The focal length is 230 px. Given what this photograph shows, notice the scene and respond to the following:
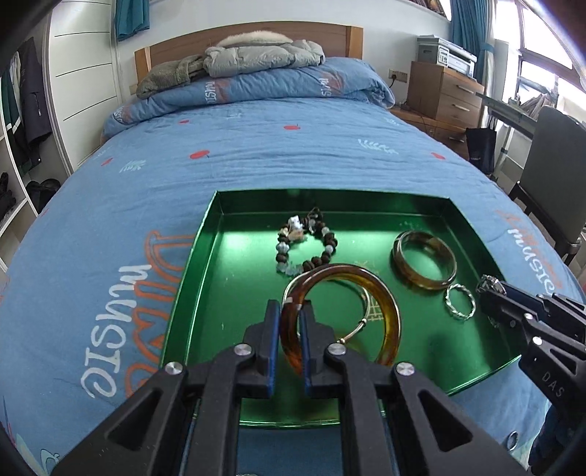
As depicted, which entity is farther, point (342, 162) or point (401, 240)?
point (342, 162)

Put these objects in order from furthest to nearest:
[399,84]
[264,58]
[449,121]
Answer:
1. [399,84]
2. [449,121]
3. [264,58]

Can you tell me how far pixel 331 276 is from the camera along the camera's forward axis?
0.432 ft

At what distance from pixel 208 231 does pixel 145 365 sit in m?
0.137

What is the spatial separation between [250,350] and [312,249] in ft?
0.492

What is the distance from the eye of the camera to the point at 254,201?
9.74 inches

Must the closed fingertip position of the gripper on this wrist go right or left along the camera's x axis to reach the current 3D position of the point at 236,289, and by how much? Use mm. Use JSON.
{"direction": "left", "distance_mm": 46}

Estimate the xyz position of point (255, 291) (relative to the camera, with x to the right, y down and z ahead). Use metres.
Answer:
(-0.029, 0.038, 0.186)

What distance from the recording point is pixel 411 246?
0.222 meters

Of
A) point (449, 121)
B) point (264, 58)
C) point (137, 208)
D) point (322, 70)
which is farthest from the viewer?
point (449, 121)

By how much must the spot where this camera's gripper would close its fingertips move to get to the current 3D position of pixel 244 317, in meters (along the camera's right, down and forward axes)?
(-0.036, 0.021, 0.038)

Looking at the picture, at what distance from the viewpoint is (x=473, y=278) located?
0.188m

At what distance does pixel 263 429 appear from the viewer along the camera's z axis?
0.109 metres

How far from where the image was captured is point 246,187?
30.7 cm

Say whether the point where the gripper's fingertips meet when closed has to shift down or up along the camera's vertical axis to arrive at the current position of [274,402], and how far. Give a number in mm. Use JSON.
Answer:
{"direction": "down", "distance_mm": 68}

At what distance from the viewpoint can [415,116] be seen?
111.2 centimetres

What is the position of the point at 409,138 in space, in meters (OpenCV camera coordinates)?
(0.349, -0.315, 0.536)

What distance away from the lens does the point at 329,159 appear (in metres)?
0.383

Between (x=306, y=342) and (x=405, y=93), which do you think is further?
(x=405, y=93)

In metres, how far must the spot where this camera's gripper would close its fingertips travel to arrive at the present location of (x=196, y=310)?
0.086

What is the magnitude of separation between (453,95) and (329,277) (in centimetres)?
175.1

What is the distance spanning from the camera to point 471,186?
1.151 feet

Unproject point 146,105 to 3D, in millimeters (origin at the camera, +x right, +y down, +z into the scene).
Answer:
(-709, -700, 779)

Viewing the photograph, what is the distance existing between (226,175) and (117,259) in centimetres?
20.7

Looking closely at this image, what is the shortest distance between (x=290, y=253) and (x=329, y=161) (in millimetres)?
235

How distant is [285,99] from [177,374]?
1.067 m

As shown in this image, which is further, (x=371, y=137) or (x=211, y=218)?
(x=371, y=137)
